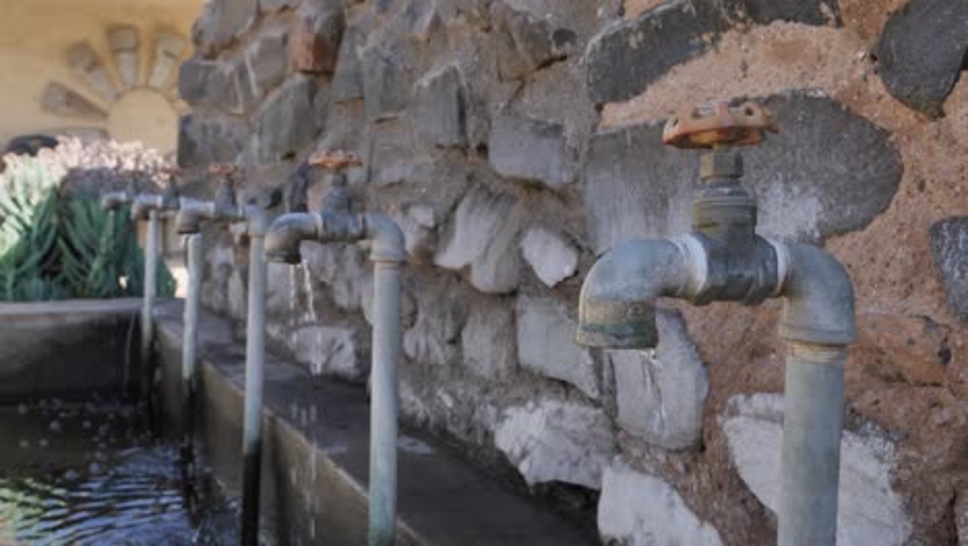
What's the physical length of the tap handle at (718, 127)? It's about 6.1 cm long.
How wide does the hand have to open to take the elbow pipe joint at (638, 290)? Approximately 5.7 cm.
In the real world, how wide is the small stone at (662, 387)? About 6.9 cm across.
